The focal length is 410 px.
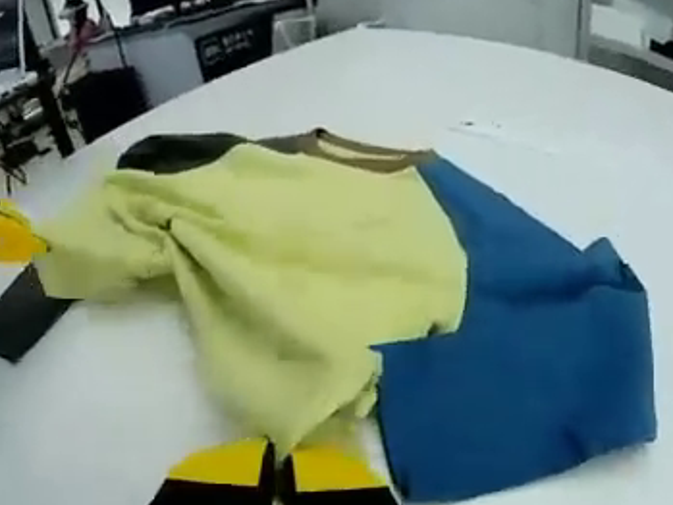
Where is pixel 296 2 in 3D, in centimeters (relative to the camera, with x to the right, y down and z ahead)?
(-19.5, -157.4, 221.2)

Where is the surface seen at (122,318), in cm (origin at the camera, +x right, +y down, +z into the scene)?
(-14.5, 4.6, 24.9)

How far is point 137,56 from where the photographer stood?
6.606 feet

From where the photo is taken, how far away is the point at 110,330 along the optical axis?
24.0cm

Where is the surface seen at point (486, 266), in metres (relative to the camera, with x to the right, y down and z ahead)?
(0.103, 0.010, 0.263)

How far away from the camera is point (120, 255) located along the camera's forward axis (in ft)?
0.789

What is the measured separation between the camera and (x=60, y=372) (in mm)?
211

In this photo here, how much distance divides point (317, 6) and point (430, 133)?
2.139 meters

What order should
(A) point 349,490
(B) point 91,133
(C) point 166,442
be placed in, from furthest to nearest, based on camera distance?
(B) point 91,133
(C) point 166,442
(A) point 349,490

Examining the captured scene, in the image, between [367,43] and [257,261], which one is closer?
[257,261]

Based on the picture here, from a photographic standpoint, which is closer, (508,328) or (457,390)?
(457,390)

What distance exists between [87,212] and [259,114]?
30.5 cm

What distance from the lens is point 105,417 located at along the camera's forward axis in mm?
190

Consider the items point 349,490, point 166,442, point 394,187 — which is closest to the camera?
point 349,490

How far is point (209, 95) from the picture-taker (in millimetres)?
616

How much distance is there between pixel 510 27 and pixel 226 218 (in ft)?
3.346

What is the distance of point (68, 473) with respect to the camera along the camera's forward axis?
0.160m

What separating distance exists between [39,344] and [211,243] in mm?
152

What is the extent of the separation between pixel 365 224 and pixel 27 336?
0.886ft

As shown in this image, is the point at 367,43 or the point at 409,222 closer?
the point at 409,222

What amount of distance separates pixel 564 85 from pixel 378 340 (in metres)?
0.645

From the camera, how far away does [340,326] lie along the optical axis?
0.736 feet

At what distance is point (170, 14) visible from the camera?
2.213m
